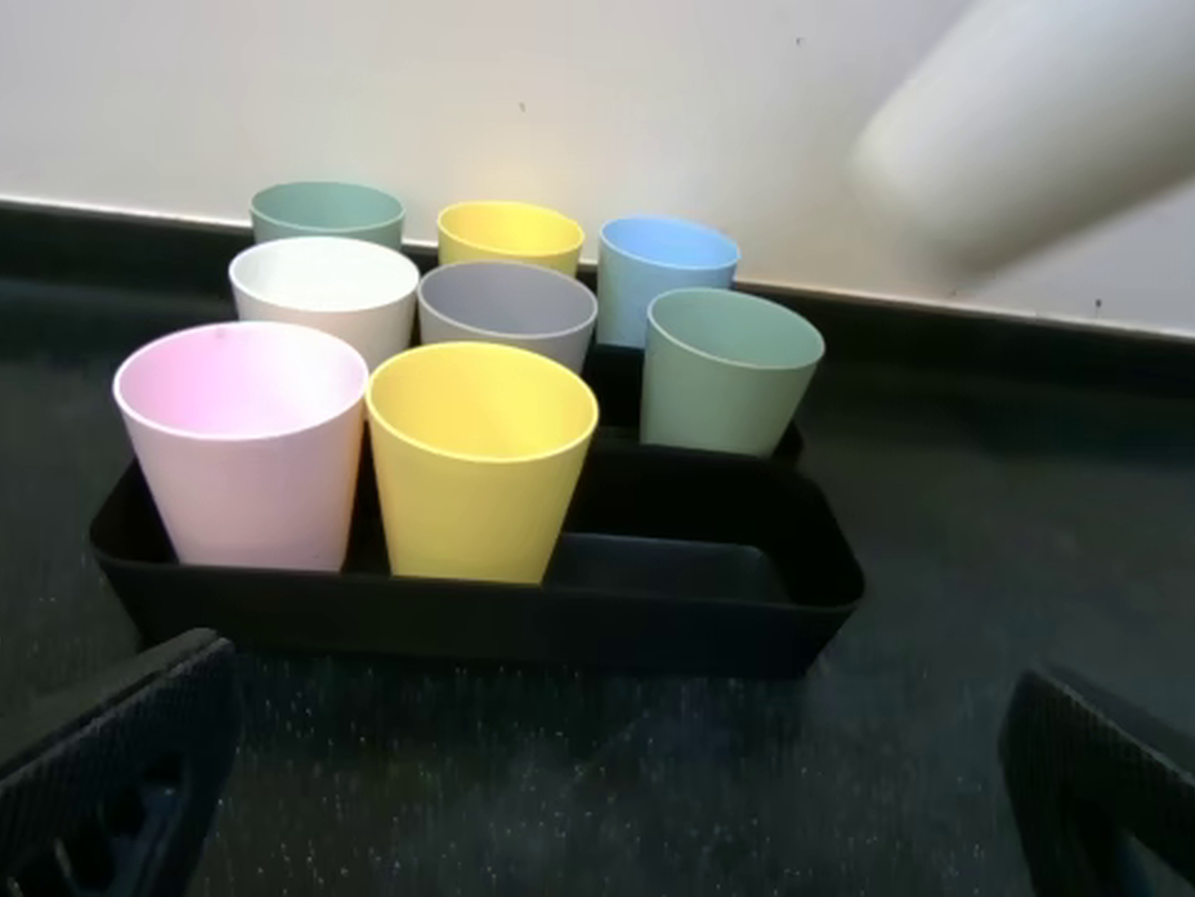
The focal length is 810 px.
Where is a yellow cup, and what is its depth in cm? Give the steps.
Location: (484, 409)
Edges: (471, 579), (485, 345)
Size in the image = √((485 - 471)² + (579 - 345)²) = 234 px
Real size ≈ 8.3 cm
Distance from the camera = focal length · real size / size in the image = 810 · 8.3 / 234 = 28.7 cm
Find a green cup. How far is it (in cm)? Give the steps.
Location: (700, 407)
Edges: (645, 362), (811, 380)
Size in the image = √((811 - 645)² + (380 - 362)²) = 167 px
Real size ≈ 6.9 cm
Distance from the camera = focal length · real size / size in the image = 810 · 6.9 / 167 = 33.5 cm
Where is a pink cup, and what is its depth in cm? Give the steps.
Location: (240, 394)
Edges: (230, 563), (243, 321)
Size in the image = √((243 - 230)² + (563 - 321)²) = 242 px
Real size ≈ 8.1 cm
Distance from the camera = focal length · real size / size in the image = 810 · 8.1 / 242 = 27.1 cm
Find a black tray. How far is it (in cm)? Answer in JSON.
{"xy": [705, 576], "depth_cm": 33.3}
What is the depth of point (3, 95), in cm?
42.4
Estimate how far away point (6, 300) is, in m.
0.45
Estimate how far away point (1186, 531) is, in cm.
41.9
